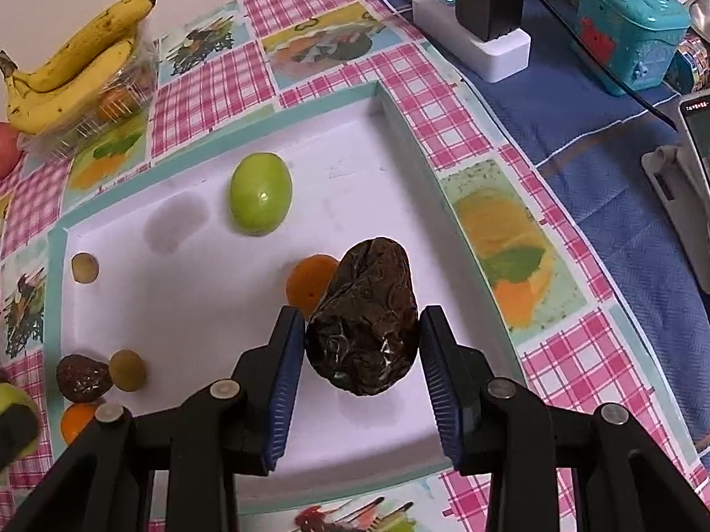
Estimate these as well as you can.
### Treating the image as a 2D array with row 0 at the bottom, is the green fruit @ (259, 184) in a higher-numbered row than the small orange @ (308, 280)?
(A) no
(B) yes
(B)

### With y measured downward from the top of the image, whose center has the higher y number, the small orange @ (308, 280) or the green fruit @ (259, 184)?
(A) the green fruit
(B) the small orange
(B)

